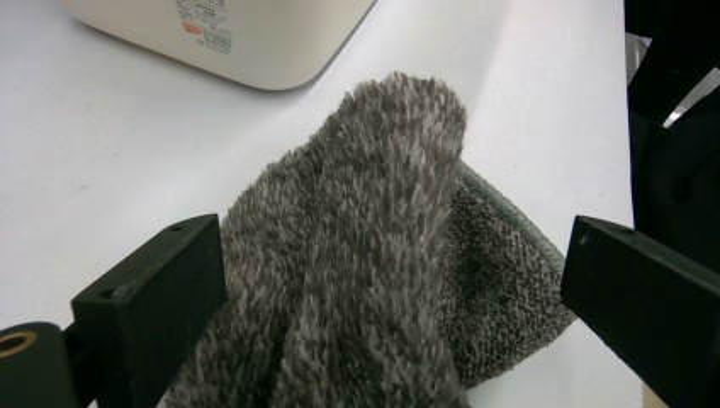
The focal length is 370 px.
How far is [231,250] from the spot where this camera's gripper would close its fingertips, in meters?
0.06

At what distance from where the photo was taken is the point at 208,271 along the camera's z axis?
0.08 meters

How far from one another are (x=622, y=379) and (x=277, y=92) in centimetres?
21.6

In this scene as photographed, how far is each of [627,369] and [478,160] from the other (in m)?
0.12

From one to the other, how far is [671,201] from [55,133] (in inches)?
15.68

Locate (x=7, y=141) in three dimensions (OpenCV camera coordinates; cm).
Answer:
(-16.8, -3.0, 17.4)

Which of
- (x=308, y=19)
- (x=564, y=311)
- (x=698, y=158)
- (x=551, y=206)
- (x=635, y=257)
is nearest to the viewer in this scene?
(x=635, y=257)

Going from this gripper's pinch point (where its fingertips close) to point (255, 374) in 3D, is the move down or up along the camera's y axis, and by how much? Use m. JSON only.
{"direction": "down", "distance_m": 0.037}

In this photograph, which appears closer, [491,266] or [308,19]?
[491,266]

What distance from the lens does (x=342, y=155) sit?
0.361 ft

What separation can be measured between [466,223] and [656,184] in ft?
0.83

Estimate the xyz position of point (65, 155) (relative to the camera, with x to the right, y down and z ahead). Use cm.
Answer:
(-14.1, -2.3, 17.4)

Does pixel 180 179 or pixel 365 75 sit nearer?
pixel 180 179

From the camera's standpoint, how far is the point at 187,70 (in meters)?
0.21

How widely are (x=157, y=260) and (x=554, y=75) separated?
0.28 metres

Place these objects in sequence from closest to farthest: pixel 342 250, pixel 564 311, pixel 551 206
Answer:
pixel 342 250, pixel 564 311, pixel 551 206

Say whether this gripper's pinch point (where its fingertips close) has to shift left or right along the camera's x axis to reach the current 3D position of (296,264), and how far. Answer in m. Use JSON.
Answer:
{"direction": "left", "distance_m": 0.030}

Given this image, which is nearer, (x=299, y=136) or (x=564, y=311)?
(x=564, y=311)

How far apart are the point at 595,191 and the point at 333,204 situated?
17.1 cm

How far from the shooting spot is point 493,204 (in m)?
0.13

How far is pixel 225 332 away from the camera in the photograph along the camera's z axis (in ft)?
0.33

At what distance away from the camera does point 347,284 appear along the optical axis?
0.09 metres

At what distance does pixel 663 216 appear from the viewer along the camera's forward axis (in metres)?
0.27

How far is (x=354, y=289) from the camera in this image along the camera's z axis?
0.276ft

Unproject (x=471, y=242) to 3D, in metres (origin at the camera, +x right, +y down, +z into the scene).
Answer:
(0.040, 0.014, 0.134)

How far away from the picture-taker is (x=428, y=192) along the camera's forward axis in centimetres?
8.9

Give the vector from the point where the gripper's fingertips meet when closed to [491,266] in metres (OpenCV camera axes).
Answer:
(0.035, 0.014, 0.012)
